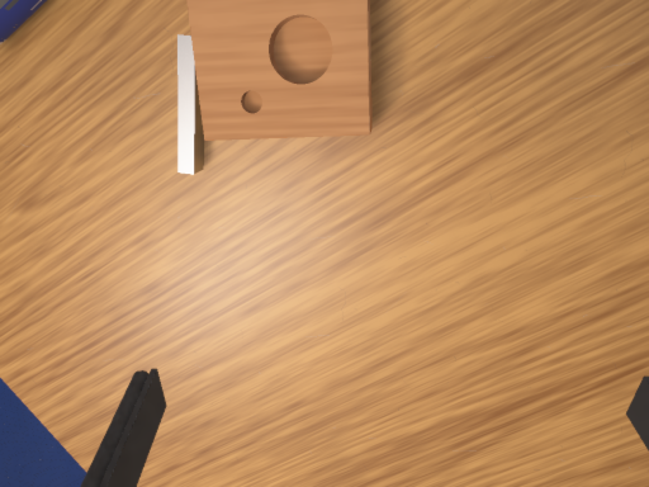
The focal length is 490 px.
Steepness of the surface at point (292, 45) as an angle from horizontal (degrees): 0
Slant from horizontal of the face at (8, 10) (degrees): 73
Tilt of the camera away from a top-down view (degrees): 21
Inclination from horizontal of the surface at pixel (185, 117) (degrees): 0
